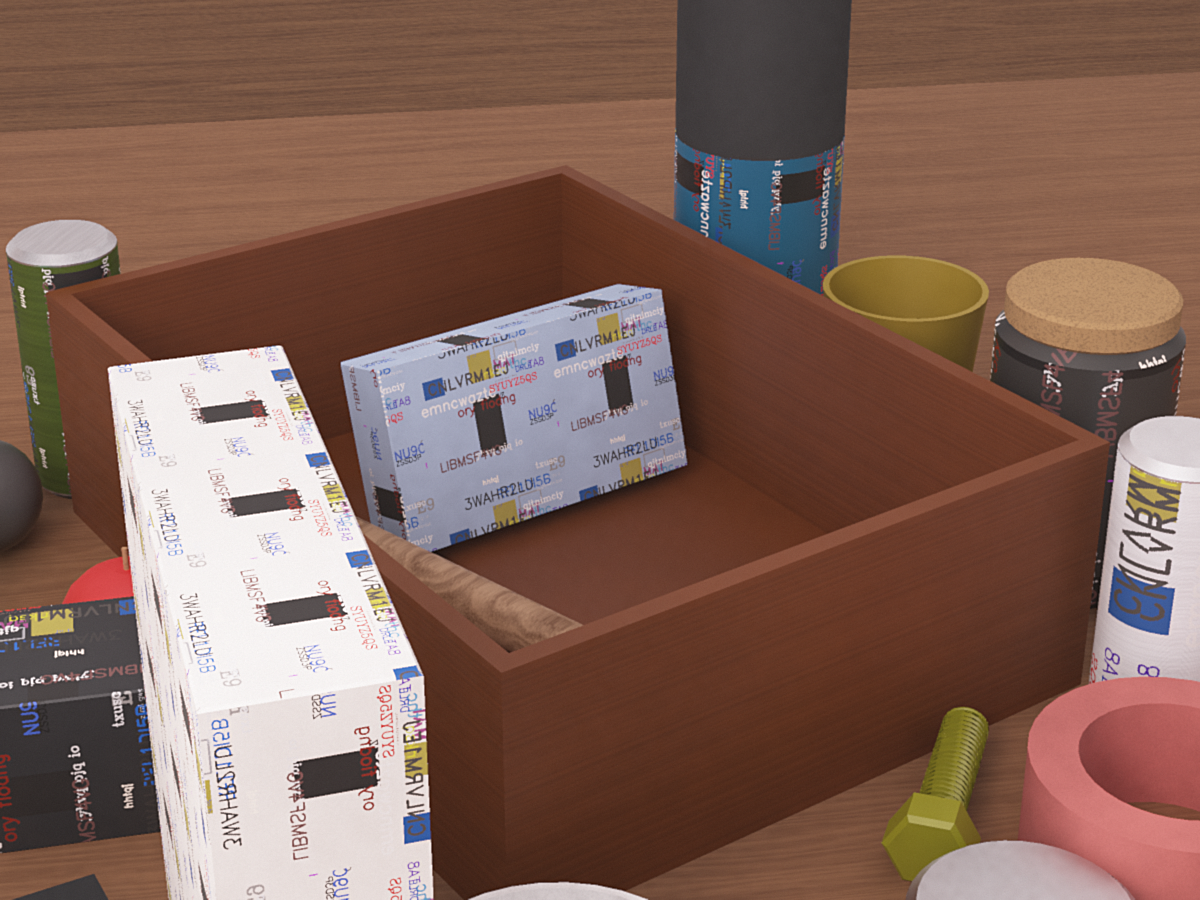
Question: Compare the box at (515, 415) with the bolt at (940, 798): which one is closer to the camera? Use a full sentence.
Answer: Comparing the box at (515, 415) with the bolt at (940, 798), the nearer to the camera is the bolt.

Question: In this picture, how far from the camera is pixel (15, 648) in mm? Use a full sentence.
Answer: Pixel (15, 648) appears at a camera distance of 875 millimetres.

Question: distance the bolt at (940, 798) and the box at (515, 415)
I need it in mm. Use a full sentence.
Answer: The Euclidean distance from the bolt at (940, 798) to the box at (515, 415) measures 315 millimetres.

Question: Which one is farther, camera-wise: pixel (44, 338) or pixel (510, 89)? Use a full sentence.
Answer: Of pixel (44, 338) and pixel (510, 89), the more distant from the viewpoint is pixel (510, 89).

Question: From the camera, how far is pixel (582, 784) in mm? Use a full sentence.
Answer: Pixel (582, 784) sits 812 millimetres from the camera.

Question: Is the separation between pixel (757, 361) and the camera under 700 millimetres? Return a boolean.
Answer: false

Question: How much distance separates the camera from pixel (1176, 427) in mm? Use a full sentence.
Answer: The distance from the camera to pixel (1176, 427) is 900 millimetres.

